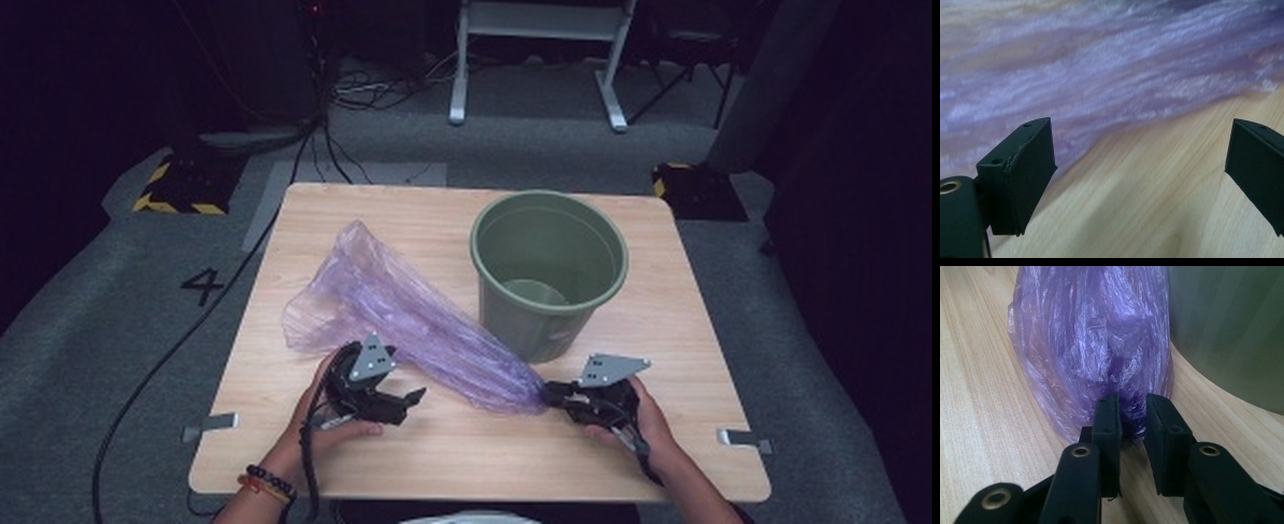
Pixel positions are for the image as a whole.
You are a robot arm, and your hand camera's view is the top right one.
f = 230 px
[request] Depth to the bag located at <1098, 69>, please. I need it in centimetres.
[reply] 18.8cm
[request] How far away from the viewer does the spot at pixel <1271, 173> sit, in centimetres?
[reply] 7.4cm
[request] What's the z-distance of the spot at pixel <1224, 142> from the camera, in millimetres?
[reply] 144mm
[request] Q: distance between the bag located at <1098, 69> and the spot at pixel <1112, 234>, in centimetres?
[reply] 12.3cm
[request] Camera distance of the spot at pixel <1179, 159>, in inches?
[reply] 5.5in
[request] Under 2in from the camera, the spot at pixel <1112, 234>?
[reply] No
